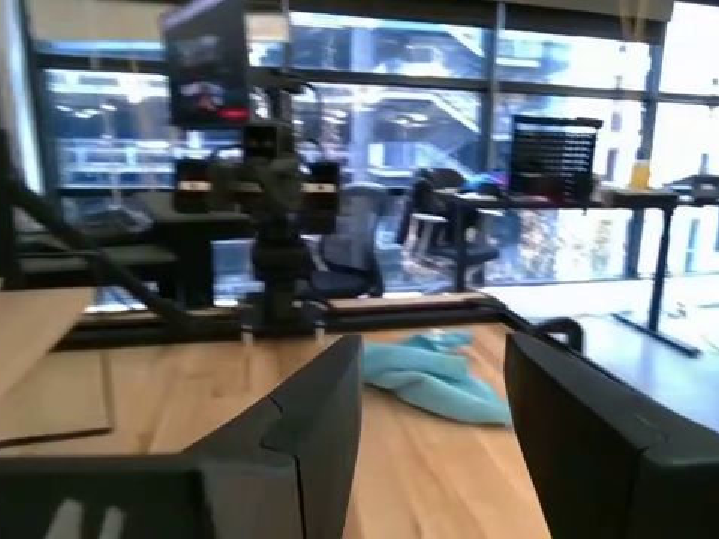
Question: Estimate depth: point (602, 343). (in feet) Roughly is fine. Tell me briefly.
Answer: Somewhere near 10 feet.

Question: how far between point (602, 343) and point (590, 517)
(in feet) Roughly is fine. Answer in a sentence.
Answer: It comes to 11 feet.

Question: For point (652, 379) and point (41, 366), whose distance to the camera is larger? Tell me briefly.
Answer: Point (652, 379), by depth.

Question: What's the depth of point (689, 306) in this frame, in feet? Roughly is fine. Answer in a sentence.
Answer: It's about 12 feet away.

